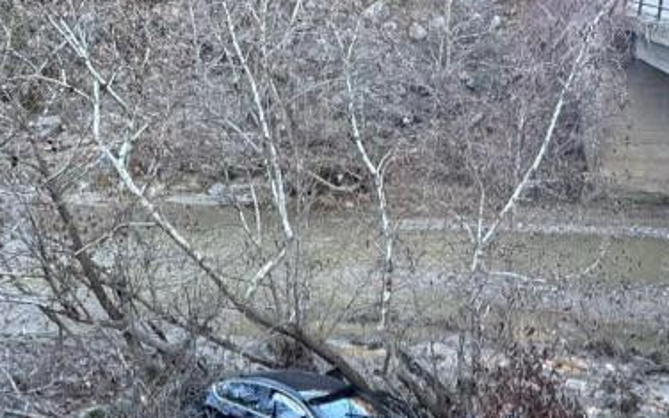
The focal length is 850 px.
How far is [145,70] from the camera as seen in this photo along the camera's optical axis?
589 inches

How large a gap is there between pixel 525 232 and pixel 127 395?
13.9 meters

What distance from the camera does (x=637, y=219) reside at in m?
23.0

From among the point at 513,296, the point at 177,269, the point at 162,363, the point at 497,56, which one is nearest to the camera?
the point at 162,363

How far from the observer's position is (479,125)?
22.9 metres

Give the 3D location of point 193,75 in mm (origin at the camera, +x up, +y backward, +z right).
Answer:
(2845, -17866, -3020)

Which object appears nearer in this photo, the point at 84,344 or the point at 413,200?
the point at 84,344

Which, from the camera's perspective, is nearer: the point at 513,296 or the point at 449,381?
the point at 449,381

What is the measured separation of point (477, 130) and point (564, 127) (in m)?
2.87

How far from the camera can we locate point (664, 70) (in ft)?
74.6

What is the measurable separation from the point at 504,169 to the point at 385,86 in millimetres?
7129

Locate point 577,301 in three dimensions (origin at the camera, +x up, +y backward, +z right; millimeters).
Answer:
(-1897, -17957, 4972)

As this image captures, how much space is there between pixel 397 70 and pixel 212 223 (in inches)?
299

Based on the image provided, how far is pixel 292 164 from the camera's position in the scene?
50.2 ft

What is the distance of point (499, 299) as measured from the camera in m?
17.1

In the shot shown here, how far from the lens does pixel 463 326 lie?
1265 centimetres

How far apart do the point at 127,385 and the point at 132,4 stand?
14.7 meters

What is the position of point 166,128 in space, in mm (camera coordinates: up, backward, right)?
(1422, -14873, -2990)

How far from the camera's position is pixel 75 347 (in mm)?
10571

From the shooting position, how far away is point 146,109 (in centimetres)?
1466

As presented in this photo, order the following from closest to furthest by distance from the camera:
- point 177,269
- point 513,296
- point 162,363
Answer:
point 162,363
point 513,296
point 177,269

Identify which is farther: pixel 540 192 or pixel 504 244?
pixel 540 192

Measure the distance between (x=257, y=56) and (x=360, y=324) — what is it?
598cm
